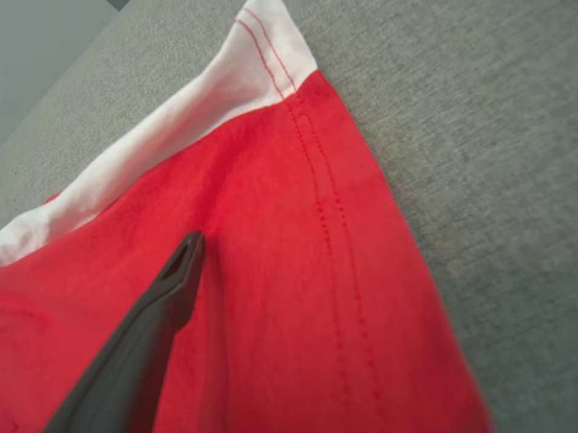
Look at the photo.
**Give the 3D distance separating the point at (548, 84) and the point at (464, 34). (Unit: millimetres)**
28mm.

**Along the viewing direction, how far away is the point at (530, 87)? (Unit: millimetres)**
87mm.

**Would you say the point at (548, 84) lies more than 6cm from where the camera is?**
Yes.

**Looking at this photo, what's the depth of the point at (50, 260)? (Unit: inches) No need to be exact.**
6in.

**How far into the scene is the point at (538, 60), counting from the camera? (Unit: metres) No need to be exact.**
0.09m.

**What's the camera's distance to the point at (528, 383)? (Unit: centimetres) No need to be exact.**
7cm.

